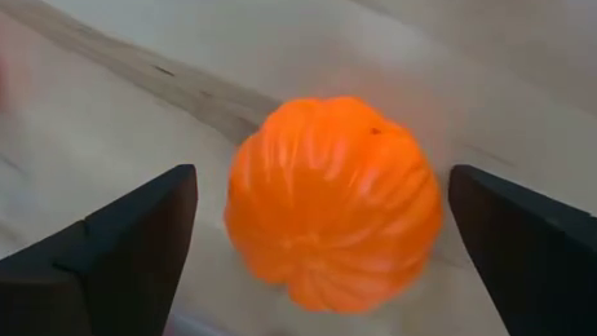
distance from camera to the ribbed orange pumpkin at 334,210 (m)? 0.089 metres
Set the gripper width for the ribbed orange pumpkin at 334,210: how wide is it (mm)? 49 millimetres
